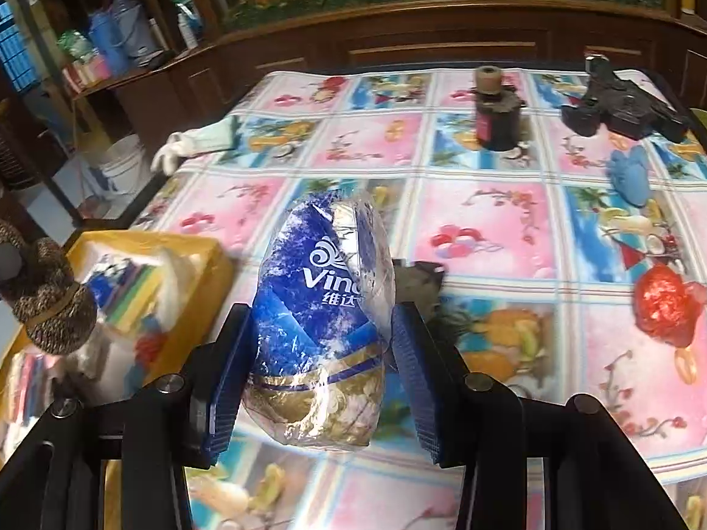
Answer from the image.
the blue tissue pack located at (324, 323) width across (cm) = 4.2
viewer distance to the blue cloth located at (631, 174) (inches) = 10.5
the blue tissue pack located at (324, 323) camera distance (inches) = 4.1
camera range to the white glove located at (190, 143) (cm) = 53.3
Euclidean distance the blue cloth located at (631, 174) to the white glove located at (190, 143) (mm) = 566
